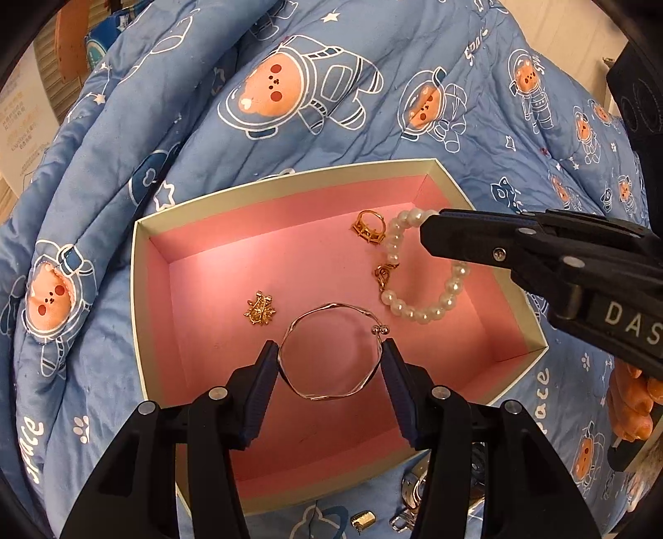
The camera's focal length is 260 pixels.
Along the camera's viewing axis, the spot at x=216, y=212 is 13 cm out.
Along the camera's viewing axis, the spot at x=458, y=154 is 22 cm out.
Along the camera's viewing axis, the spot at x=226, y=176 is 15 cm out.
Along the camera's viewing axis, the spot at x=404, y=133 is 20 cm out.
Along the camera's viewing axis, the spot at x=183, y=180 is 14 cm out.
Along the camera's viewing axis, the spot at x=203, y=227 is 14 cm out.
